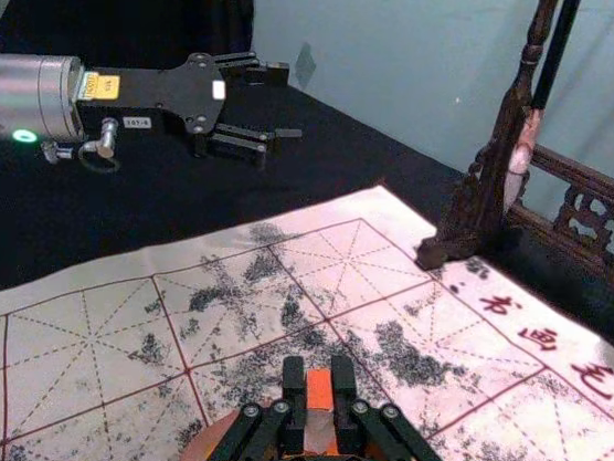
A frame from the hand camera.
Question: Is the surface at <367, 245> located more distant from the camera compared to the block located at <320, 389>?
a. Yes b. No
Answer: a

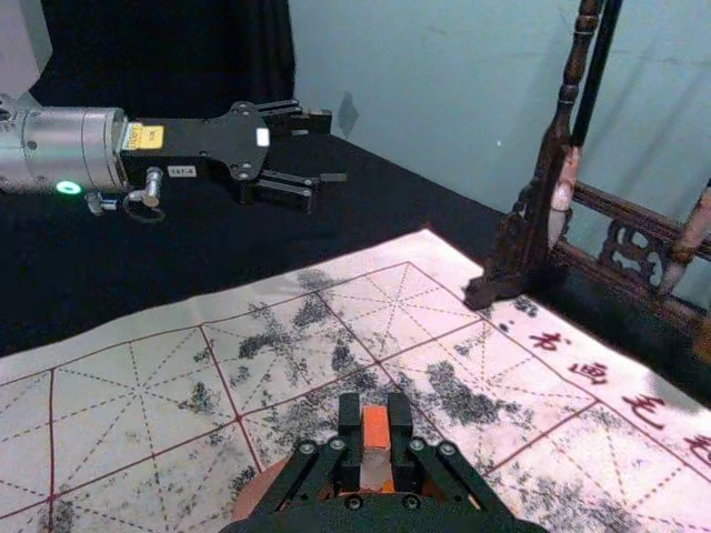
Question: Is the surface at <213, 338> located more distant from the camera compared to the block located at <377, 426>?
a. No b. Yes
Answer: b

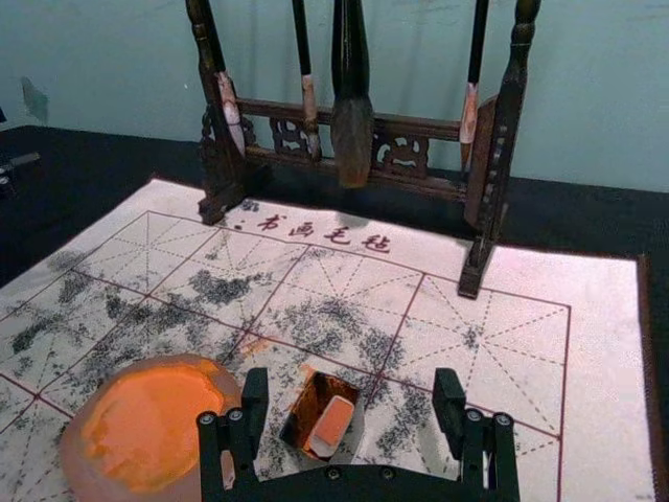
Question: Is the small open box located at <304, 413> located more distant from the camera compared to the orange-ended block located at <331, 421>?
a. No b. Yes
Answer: b

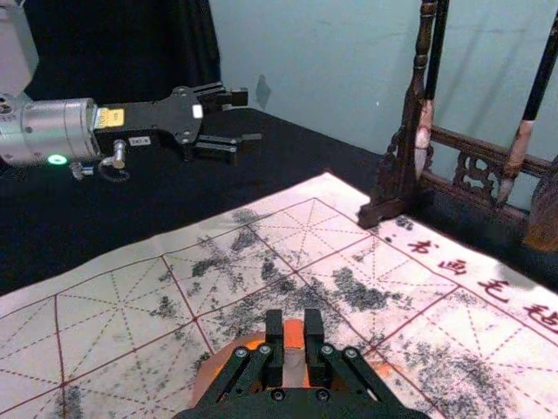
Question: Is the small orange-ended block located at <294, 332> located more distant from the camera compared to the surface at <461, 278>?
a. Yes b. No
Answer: b

